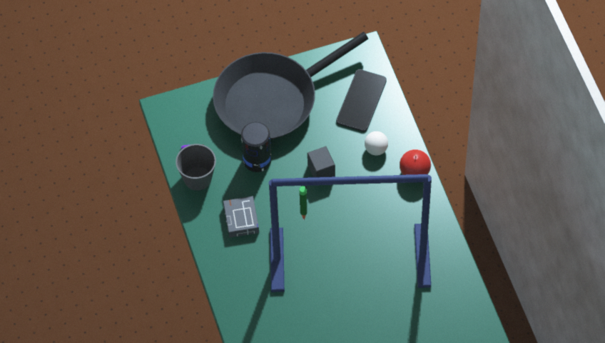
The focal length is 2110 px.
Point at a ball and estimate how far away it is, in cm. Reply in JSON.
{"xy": [376, 143], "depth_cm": 485.8}
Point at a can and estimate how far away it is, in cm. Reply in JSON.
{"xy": [256, 146], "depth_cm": 478.2}
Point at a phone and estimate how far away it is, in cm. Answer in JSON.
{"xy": [361, 100], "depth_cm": 496.9}
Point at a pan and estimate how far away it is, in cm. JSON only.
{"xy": [270, 89], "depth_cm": 499.4}
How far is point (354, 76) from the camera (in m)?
5.00
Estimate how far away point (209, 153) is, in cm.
483.7
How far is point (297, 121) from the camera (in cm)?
494.7
